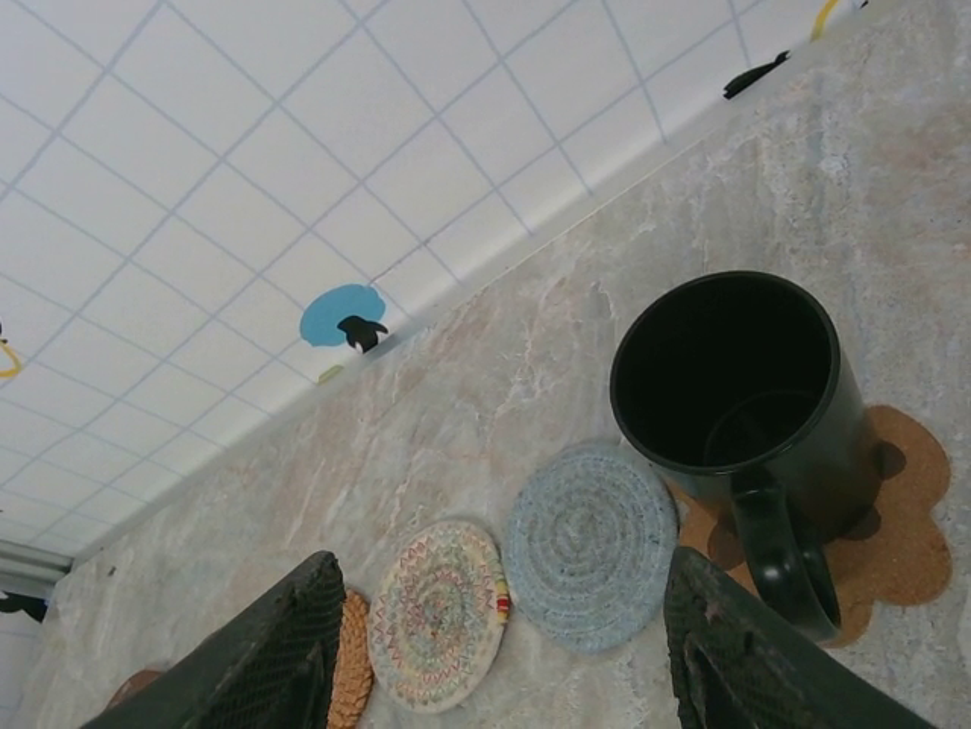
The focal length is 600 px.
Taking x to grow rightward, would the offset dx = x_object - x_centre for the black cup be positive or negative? Positive.
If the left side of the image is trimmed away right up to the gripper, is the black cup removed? No.
